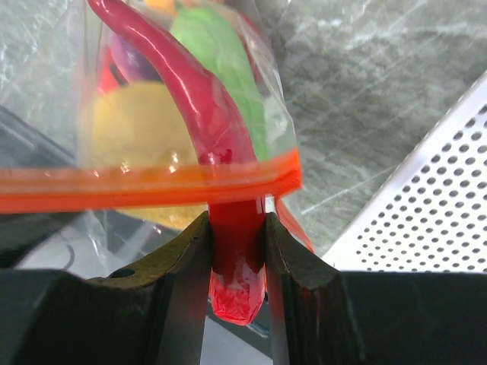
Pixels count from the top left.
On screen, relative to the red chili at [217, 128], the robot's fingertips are lower.
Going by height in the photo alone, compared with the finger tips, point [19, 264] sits lower.
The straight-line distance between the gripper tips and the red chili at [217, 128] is 2.3in.
